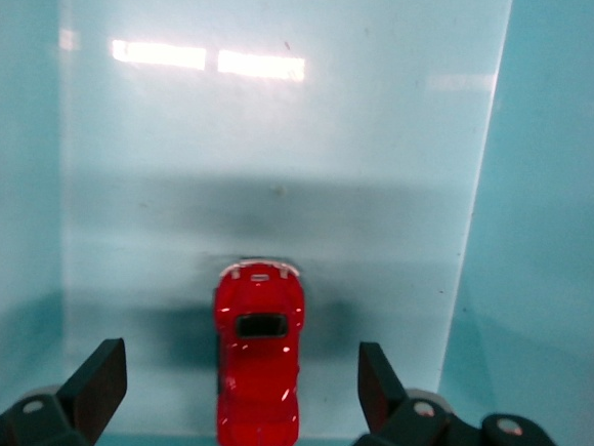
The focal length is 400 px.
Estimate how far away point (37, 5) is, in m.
0.167
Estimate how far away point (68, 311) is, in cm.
21.1
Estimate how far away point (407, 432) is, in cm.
9.6
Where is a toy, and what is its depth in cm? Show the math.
Location: (238, 371)
Opposite edges: (218, 355), (298, 355)
Apparent size = 298 − 218 = 80 px
Physical size ≈ 3.9 cm
Distance = focal length × physical size ÷ apparent size = 400 × 3.9 ÷ 80 = 19.5 cm
